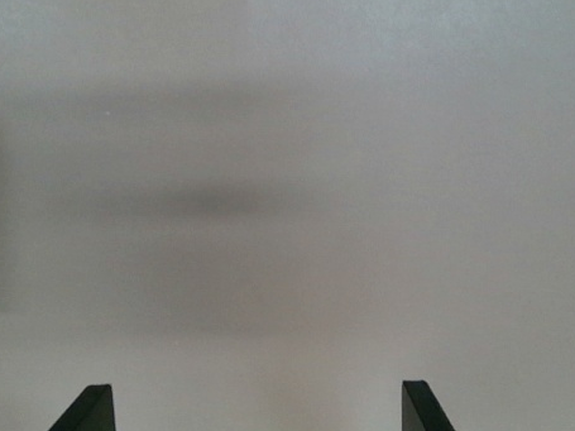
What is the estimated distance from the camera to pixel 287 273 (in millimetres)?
576

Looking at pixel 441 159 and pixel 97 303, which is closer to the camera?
pixel 441 159

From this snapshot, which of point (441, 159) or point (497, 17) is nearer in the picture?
point (497, 17)

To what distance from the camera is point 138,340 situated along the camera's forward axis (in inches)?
24.43

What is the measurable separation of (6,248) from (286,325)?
35.0 centimetres

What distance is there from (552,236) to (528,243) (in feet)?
0.087

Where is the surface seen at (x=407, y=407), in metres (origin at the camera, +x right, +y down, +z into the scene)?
(0.035, 0.056, 0.143)

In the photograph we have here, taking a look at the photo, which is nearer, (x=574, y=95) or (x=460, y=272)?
(x=574, y=95)

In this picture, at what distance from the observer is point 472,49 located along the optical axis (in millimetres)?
481

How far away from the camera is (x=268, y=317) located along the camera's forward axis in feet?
1.961

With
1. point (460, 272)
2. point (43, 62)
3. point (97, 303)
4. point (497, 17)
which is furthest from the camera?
point (97, 303)

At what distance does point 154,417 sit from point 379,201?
1.381 ft

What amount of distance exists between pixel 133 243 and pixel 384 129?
0.315m

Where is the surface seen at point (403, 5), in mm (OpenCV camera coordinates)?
(113, -204, 472)

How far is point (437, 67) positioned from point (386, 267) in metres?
0.225

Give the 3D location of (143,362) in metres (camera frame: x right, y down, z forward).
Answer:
(-0.186, 0.189, 0.630)

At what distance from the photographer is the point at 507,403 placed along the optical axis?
2.031 feet

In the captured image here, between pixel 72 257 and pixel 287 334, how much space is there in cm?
27.6

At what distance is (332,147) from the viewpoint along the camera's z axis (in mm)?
522

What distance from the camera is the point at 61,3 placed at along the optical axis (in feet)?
1.606

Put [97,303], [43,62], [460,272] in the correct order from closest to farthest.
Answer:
[43,62] < [460,272] < [97,303]

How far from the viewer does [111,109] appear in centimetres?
52.3

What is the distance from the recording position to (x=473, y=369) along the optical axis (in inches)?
23.83
